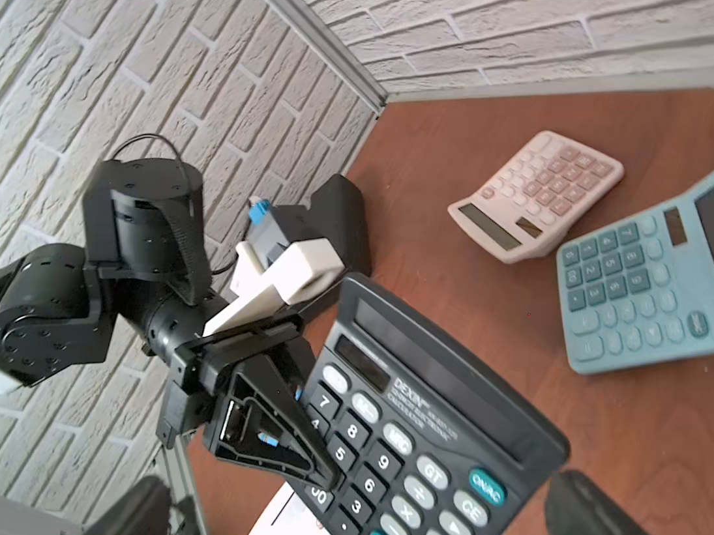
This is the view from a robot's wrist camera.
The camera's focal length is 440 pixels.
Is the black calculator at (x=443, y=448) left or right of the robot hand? Right.
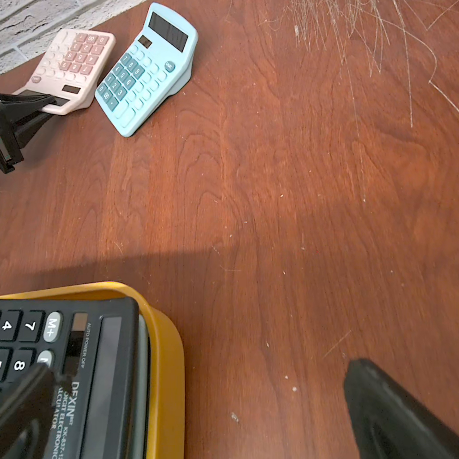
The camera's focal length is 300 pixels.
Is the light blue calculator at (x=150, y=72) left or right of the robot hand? Left.
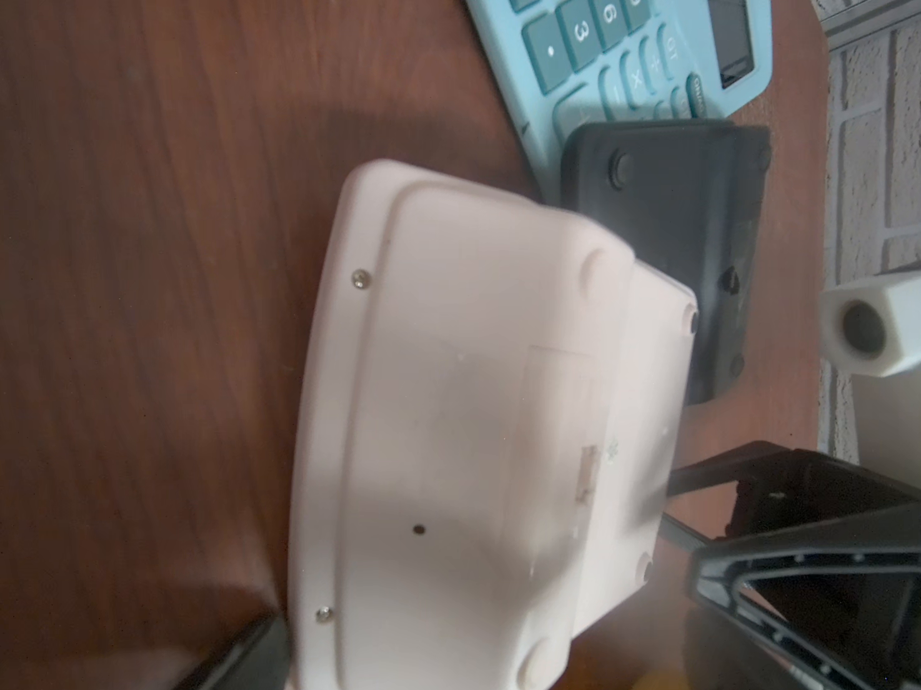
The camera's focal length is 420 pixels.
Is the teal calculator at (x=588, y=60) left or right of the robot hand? Right.
